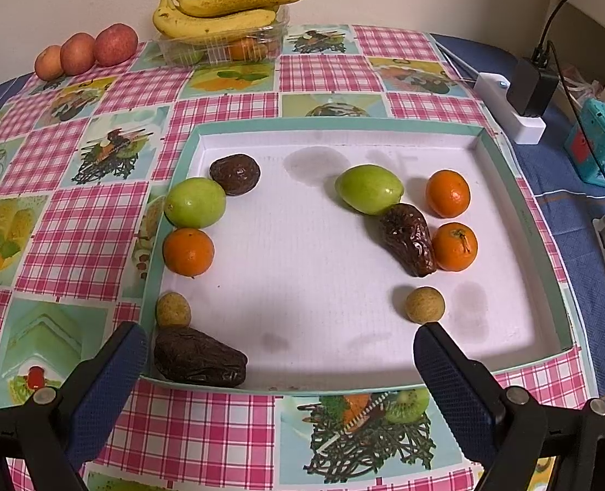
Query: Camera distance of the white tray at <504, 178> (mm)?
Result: 271mm
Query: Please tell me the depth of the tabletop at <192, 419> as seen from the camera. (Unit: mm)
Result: 185mm
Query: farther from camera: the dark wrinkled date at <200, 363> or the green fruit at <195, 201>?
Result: the green fruit
